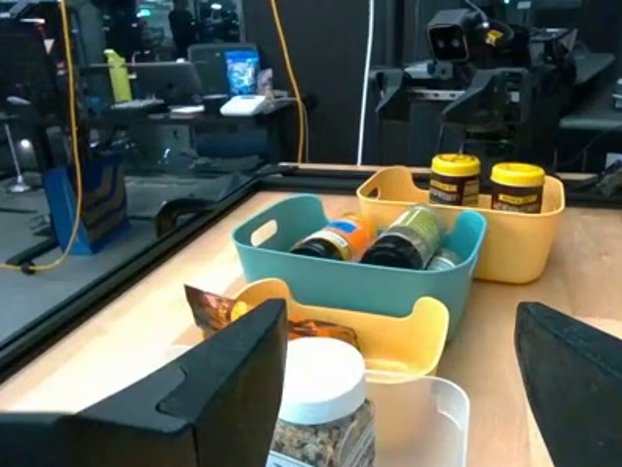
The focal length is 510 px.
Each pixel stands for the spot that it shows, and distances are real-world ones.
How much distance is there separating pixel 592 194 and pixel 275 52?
213.8 cm

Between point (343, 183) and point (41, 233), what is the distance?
286.0 cm

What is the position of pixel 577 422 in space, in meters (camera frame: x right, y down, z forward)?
(0.043, 0.031, 0.079)

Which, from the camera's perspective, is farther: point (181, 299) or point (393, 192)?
point (393, 192)

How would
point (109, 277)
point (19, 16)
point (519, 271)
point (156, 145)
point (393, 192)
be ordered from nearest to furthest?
1. point (519, 271)
2. point (109, 277)
3. point (393, 192)
4. point (19, 16)
5. point (156, 145)

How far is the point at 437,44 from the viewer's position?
554 mm

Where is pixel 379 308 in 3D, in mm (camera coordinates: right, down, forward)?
(53, 58, 390)

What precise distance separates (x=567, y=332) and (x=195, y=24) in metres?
3.624

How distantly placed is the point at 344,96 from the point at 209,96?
0.650m

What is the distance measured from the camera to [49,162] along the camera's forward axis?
8.836 feet

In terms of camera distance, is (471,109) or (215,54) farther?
(215,54)

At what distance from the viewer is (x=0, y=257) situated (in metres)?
2.853

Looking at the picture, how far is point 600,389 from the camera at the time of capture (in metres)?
0.072

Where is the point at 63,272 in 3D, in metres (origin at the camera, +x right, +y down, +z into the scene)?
(-1.229, 0.197, 2.610)

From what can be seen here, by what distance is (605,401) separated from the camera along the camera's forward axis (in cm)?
7.1

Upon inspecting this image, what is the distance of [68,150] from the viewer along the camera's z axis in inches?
103.51

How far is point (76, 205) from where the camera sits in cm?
274.9

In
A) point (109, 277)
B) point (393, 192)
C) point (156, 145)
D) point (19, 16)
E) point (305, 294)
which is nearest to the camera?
point (305, 294)

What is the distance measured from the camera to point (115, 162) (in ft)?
10.167

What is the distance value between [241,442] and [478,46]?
55.2 cm

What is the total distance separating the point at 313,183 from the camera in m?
0.815

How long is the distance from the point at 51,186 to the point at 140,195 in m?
0.906

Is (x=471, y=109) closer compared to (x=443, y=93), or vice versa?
(x=471, y=109)
